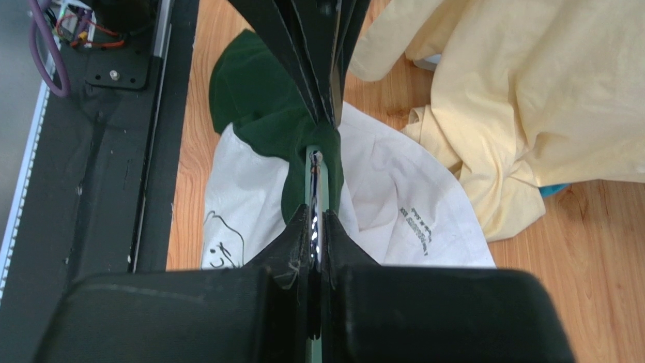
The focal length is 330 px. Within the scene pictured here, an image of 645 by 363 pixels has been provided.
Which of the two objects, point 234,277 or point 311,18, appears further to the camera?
point 311,18

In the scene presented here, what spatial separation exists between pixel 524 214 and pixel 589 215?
12.8cm

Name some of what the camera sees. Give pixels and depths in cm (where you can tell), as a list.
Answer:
- shirt (381, 204): 42.1 cm
- pale green hanger (319, 176)

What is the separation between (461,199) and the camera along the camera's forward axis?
39.4cm

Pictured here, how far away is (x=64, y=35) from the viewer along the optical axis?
1.344 feet

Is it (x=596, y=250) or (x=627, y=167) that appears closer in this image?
(x=627, y=167)

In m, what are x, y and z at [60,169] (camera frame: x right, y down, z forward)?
(-0.301, -0.014, 0.376)

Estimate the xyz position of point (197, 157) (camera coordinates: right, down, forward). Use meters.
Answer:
(-0.156, -0.030, 0.412)

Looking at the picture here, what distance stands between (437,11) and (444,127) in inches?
5.26

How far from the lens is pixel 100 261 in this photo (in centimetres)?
36.6

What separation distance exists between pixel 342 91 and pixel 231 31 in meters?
0.352

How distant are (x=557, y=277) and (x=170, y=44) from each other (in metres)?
0.615

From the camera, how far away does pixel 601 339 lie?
448 mm

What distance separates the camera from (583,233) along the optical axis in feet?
1.574

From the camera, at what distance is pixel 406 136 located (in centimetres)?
43.7

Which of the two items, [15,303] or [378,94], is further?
[378,94]

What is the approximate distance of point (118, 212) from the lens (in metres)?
0.381

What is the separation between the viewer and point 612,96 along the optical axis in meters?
0.304
